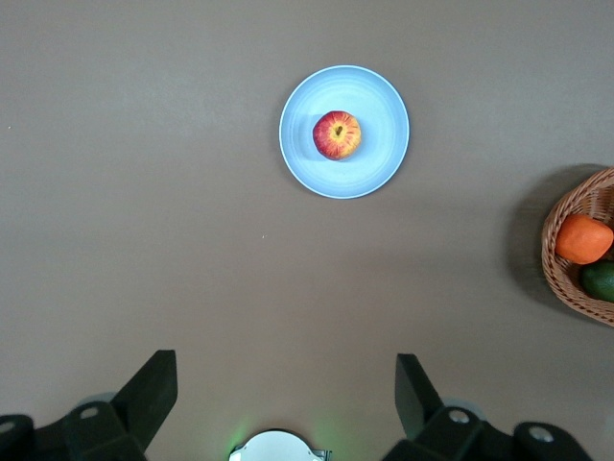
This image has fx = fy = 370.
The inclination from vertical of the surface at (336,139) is 87°.
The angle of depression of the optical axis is 77°.
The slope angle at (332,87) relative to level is 16°.
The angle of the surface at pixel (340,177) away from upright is 75°.
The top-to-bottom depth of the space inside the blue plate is 1.9cm.
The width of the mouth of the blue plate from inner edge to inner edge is 18.7cm.
